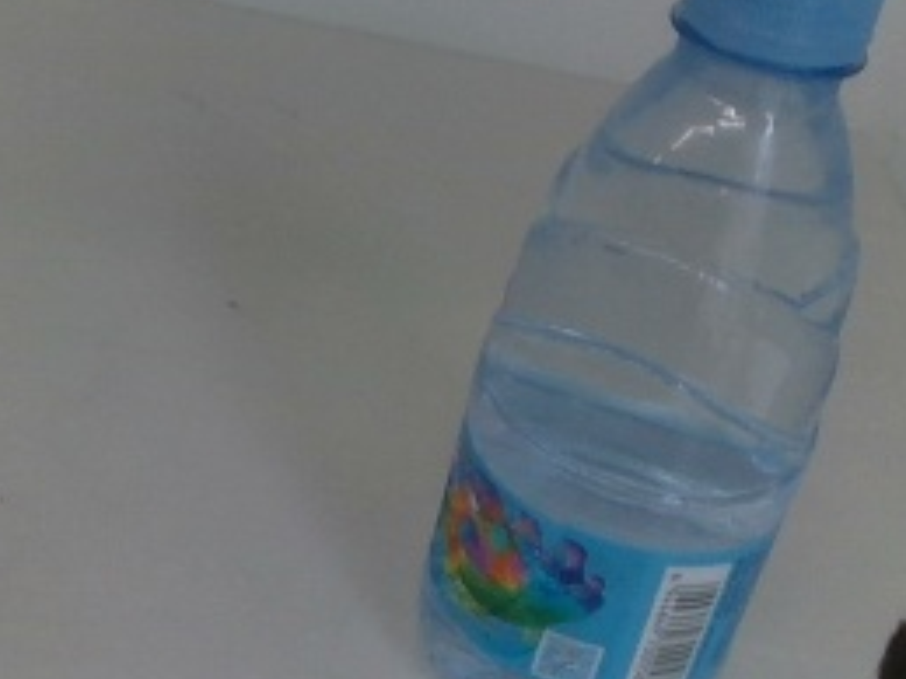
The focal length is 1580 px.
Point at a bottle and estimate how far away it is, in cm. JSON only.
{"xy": [655, 369], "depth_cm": 26.6}
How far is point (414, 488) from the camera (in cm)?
38.7
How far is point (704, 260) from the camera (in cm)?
25.9
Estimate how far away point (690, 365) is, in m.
0.264
